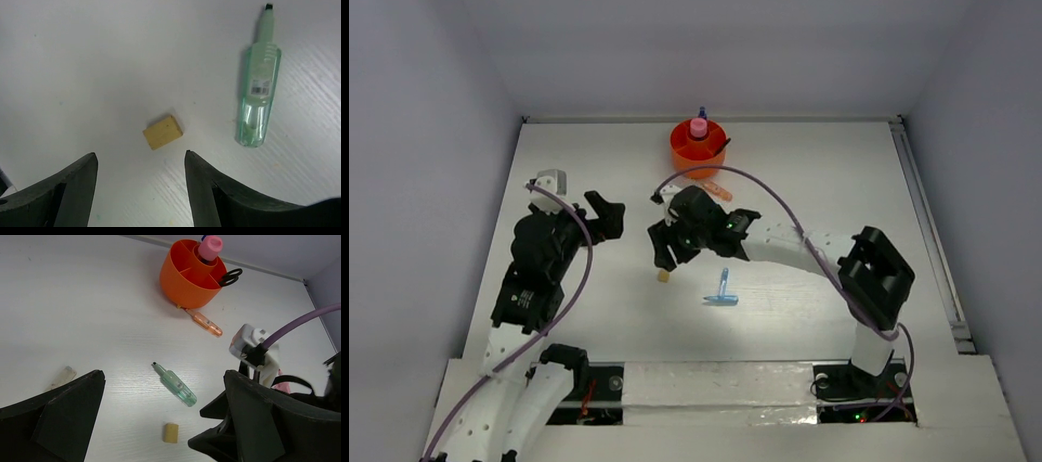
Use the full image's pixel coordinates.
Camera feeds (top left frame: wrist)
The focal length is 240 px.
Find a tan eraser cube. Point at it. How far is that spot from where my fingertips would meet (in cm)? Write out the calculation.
Where the fingertips would meet: pixel (140, 158), depth ≈ 14.9 cm
Tan eraser cube: pixel (163, 131), depth ≈ 22.5 cm
Ahead = object depth − fingertip depth = 22.5 − 14.9 = 7.6 cm
Right of the fingertips ≈ 1.8 cm
Down from the fingertips ≈ -1.5 cm
Total distance = √(ahead² + right² + down²) = √(7.6² + 1.8² + (-1.5)²) = 8.0 cm
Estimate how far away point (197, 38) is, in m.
0.212
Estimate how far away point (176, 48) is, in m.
0.219
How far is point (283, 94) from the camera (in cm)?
19.7
